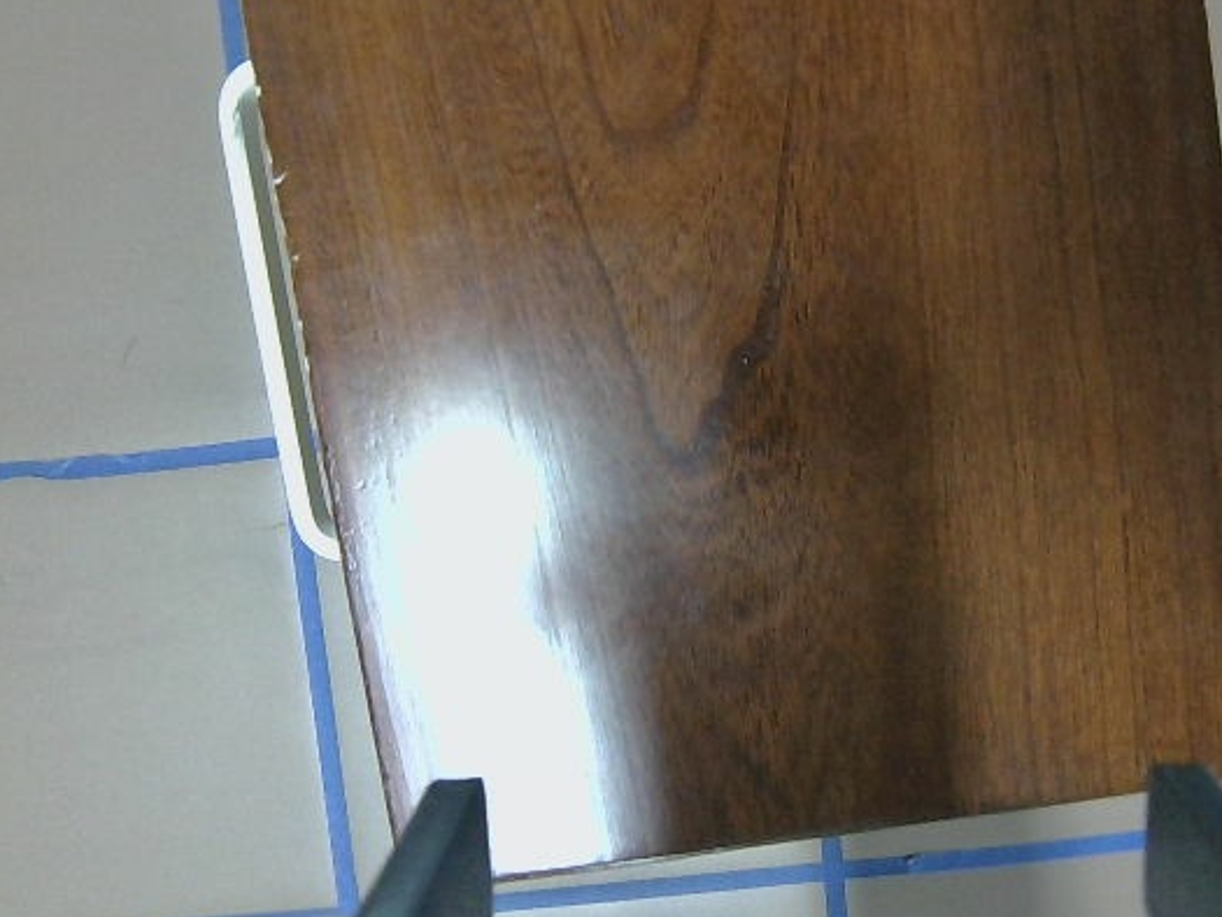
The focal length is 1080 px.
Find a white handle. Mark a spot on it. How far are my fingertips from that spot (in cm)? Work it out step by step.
Where the fingertips would meet: at (809, 796), depth ≈ 16.0 cm
White handle: at (250, 178), depth ≈ 38.2 cm
Forward = object depth − fingertip depth = 38.2 − 16.0 = 22.2 cm
Right of the fingertips ≈ -18.1 cm
Down from the fingertips ≈ -13.9 cm
Total distance = √(forward² + right² + down²) = √(22.2² + (-18.1)² + (-13.9)²) = 31.8 cm
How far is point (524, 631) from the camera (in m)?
0.308
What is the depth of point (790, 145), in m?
0.299
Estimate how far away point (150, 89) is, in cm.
50.6
